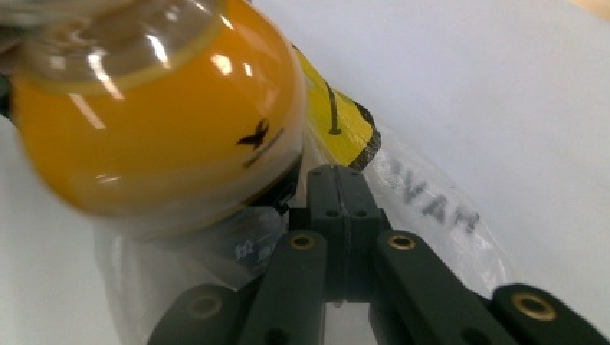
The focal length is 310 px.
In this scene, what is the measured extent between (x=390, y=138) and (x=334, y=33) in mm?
117

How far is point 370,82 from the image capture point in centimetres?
23.3

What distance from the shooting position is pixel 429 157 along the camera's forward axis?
196 mm

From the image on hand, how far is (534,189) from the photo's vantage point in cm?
18.0

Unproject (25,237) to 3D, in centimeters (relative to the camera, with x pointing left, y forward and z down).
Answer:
(17.2, 19.1, 4.1)

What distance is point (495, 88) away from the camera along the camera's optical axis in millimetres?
220

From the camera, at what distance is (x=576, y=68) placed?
0.731 feet

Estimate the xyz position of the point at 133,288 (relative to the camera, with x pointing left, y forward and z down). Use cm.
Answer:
(9.4, 17.0, 6.4)

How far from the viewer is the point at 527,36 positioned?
24.3 centimetres

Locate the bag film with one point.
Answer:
(432, 209)

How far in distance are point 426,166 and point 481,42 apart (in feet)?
0.422

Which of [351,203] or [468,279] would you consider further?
[468,279]

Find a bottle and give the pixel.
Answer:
(158, 122)

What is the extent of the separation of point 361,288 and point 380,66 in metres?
0.200

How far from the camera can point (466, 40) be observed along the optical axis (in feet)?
0.810

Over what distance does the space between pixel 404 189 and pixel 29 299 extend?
219mm

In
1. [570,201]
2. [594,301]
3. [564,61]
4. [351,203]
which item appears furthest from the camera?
[564,61]

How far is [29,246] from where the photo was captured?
0.616 ft

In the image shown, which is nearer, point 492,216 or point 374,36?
point 492,216
